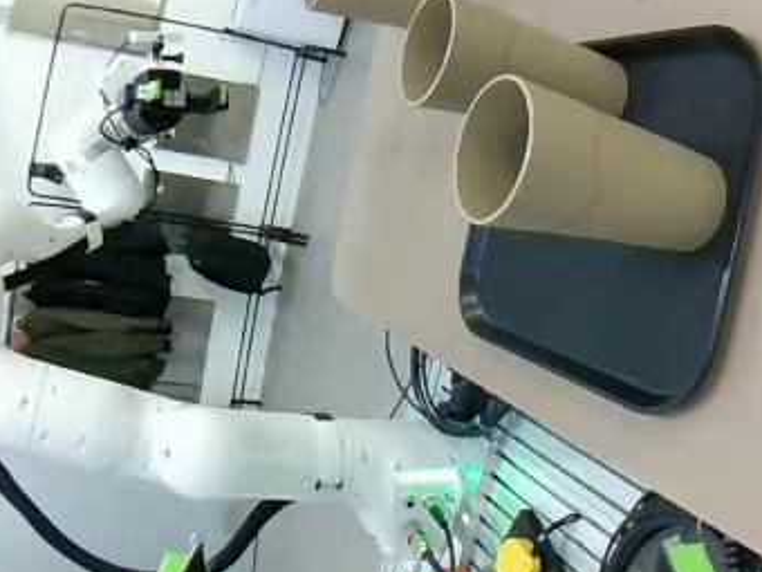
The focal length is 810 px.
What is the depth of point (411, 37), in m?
0.584
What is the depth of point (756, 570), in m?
0.576
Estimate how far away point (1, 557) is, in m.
4.161
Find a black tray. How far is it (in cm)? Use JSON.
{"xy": [619, 319], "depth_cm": 57.4}
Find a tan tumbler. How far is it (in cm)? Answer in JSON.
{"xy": [554, 167], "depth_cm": 41.7}
